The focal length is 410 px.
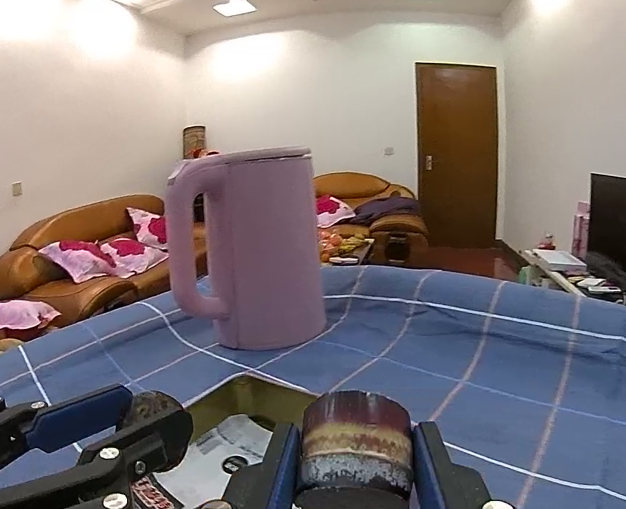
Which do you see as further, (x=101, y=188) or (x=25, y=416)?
(x=101, y=188)

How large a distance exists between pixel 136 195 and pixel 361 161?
229.3 cm

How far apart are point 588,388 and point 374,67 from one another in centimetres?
436.8

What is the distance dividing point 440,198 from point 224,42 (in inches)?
120.87

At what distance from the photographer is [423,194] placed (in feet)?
13.902

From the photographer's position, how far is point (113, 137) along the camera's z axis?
3255 millimetres

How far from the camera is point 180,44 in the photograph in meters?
4.237

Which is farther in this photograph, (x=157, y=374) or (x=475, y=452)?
(x=157, y=374)

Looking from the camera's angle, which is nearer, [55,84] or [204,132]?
[55,84]

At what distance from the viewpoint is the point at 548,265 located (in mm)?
1821

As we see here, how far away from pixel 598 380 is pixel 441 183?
13.616ft

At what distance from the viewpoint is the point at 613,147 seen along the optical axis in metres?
1.744

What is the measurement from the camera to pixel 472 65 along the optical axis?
386.1cm

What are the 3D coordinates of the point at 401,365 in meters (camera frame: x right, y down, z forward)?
(0.084, 0.105, 0.372)

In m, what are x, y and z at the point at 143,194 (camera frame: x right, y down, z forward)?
(-1.640, -0.633, 3.708)

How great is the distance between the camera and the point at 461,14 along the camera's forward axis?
3.754 meters

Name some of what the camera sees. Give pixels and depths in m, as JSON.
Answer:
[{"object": "blue checked tabletop", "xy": [613, 402], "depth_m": 0.260}]

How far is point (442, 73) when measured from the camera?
3945 millimetres
